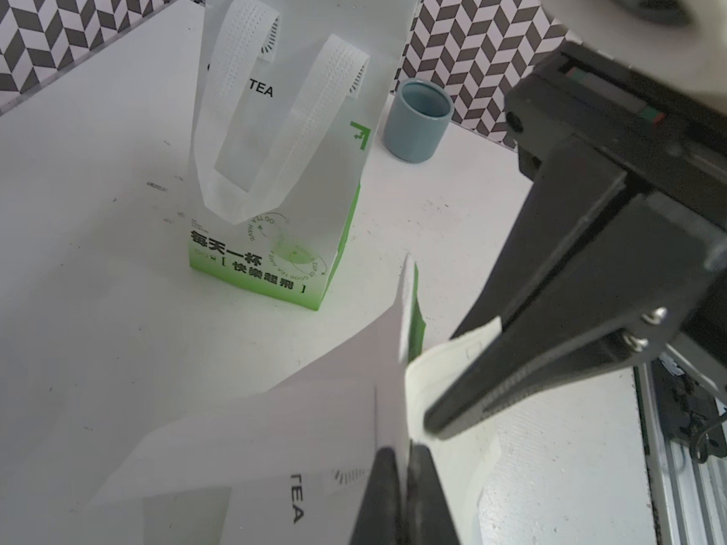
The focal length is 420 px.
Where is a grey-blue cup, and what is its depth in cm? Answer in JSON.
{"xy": [418, 120], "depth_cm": 50.4}
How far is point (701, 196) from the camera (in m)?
0.095
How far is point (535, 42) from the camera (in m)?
0.606
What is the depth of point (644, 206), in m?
0.099
